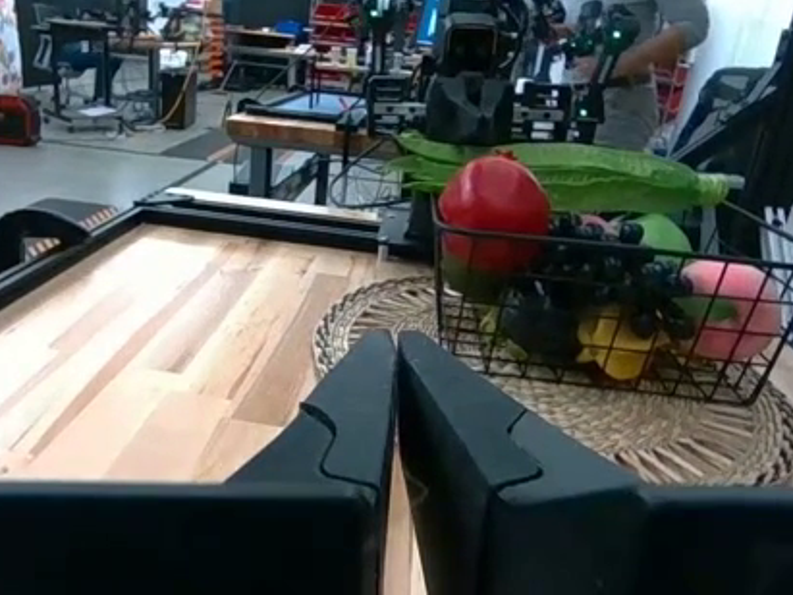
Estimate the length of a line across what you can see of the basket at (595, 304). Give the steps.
True size ≈ 13.6 cm
Opposite edges: (639, 217), (639, 391)
Size in pixels = 391 - 217 = 174 px
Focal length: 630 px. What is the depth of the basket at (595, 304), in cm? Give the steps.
Depth = focal length * true size / size in pixels = 630 * 13.6 / 174 = 49.2 cm
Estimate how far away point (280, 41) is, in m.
5.141
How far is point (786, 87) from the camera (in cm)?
64.3
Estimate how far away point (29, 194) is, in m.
3.657
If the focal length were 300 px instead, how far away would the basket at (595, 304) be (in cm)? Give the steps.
Depth = focal length * true size / size in pixels = 300 * 13.6 / 174 = 23.4 cm
